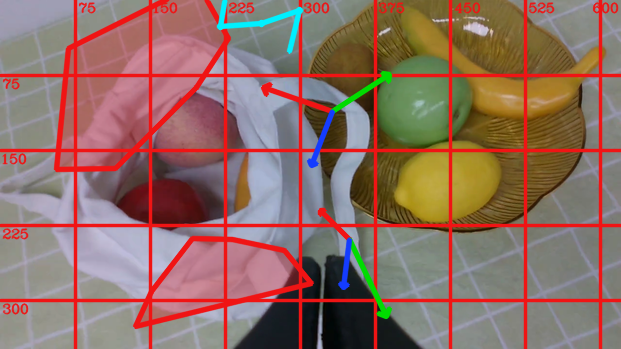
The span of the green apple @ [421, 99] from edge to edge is 0.078 meters.
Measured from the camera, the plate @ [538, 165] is 0.390 meters away.
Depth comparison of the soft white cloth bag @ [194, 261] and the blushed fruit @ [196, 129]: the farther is the blushed fruit.
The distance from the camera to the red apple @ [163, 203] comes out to 0.346 meters.
